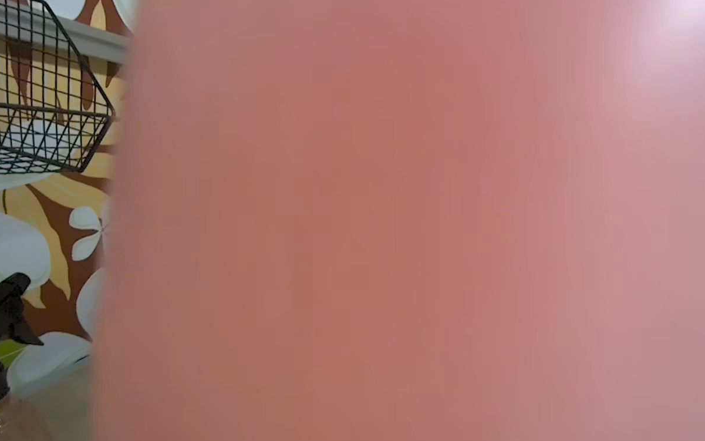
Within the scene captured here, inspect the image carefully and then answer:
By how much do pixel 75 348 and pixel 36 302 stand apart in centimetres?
9.2

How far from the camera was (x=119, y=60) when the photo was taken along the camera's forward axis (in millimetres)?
557

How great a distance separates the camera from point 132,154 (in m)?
0.07

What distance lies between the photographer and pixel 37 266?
0.54 meters

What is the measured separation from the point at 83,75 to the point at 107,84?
0.122 feet

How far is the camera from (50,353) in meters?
0.56

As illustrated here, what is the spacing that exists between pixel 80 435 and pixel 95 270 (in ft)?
0.75

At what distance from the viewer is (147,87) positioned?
0.07 metres

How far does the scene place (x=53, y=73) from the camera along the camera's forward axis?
19.77 inches

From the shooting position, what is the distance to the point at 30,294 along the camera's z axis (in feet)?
1.74

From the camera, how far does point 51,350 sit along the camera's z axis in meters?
0.57

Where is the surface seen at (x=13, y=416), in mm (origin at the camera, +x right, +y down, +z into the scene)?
(-262, 145, 333)

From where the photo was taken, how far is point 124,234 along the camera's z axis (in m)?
0.07

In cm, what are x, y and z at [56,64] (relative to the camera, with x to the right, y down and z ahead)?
(-32.0, -15.6, 50.0)

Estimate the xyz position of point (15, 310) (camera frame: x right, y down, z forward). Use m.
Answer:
(-0.264, 0.069, 0.346)
